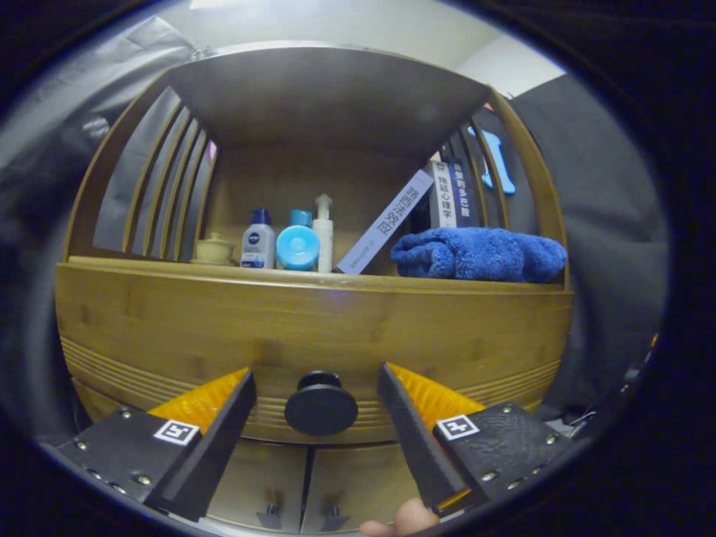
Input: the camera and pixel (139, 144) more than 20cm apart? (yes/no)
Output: Yes
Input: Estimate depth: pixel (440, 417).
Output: About 8.2cm from the camera.
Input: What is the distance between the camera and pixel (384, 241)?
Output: Estimated at 37.0cm.
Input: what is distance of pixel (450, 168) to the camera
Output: It's 40.0cm away.
